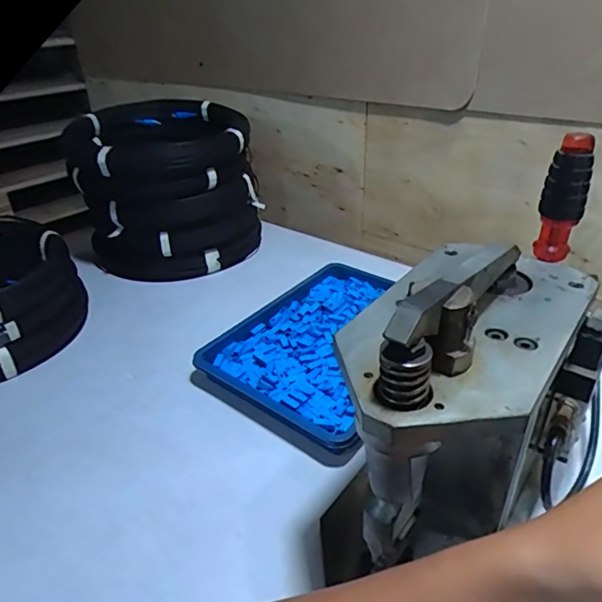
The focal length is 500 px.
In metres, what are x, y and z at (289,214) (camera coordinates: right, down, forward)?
(-0.027, -0.205, 1.176)

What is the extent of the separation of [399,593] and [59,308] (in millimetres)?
590

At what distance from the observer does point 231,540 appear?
459 millimetres

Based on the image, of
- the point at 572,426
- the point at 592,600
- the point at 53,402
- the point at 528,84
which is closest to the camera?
the point at 592,600

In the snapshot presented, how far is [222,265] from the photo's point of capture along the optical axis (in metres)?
0.891

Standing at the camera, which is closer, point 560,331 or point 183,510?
point 560,331

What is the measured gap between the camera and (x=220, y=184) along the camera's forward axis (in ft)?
2.657

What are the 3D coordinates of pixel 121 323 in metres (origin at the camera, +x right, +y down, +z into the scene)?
(-0.280, 0.036, 0.777)

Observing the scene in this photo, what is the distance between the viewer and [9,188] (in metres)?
1.282

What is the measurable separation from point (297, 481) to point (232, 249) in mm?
492

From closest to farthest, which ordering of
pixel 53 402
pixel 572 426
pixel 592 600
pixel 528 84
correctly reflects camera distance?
pixel 592 600 → pixel 572 426 → pixel 53 402 → pixel 528 84

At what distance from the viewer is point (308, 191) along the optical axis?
1.103 meters

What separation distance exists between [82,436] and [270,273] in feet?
1.407

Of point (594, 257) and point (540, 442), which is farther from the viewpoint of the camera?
point (594, 257)

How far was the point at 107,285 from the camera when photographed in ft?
2.721

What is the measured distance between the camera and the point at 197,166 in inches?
29.69

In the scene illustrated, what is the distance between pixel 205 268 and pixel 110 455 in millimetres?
392

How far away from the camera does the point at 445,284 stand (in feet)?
1.004

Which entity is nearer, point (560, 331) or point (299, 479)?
point (560, 331)

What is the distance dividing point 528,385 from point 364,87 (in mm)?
745

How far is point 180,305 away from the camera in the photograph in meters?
0.814

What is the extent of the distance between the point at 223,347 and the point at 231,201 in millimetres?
308

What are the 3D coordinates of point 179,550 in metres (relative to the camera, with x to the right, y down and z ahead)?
(-0.110, 0.226, 0.451)
